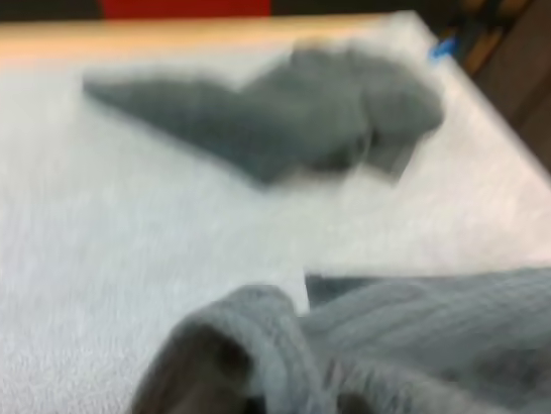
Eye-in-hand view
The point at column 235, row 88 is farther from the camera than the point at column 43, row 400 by 17 cm.
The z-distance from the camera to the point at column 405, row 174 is 56 cm.
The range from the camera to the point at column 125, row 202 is 45 cm.
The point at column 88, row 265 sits 42 cm from the camera.
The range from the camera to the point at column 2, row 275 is 39 cm.
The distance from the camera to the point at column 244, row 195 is 49 cm.
